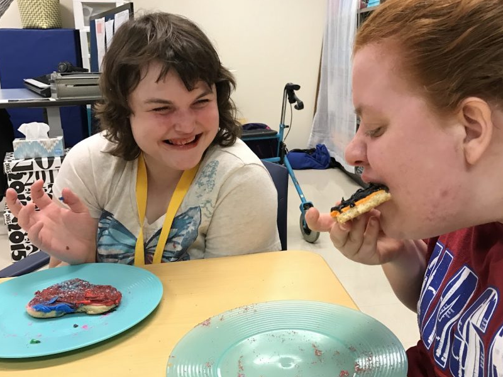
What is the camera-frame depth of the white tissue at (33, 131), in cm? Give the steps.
Opposite edges: (18, 131), (49, 129)
Actual size parallel to the image plane ≈ 18.1 cm
Size in the image = √((49 - 18)² + (131 - 129)²) = 31 px
Focal length ≈ 500 px
Depth = focal length × actual size / size in the image = 500 × 18.1 / 31 = 291.9 cm
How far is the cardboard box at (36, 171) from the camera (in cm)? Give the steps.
Opposite edges: (3, 162), (62, 162)
Actual size parallel to the image plane ≈ 32.5 cm
Size in the image = 62 - 3 = 59 px
Depth = focal length × actual size / size in the image = 500 × 32.5 / 59 = 275.4 cm
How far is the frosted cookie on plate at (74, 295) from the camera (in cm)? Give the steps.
Opposite edges: (26, 304), (121, 297)
Actual size parallel to the image plane ≈ 18.5 cm
Size in the image = √((121 - 26)² + (304 - 297)²) = 95 px
Depth = focal length × actual size / size in the image = 500 × 18.5 / 95 = 97.4 cm
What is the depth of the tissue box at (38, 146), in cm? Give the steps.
Opposite edges: (13, 149), (64, 146)
Actual size parallel to the image plane ≈ 28.3 cm
Size in the image = √((64 - 13)² + (149 - 146)²) = 51 px
Depth = focal length × actual size / size in the image = 500 × 28.3 / 51 = 277.5 cm
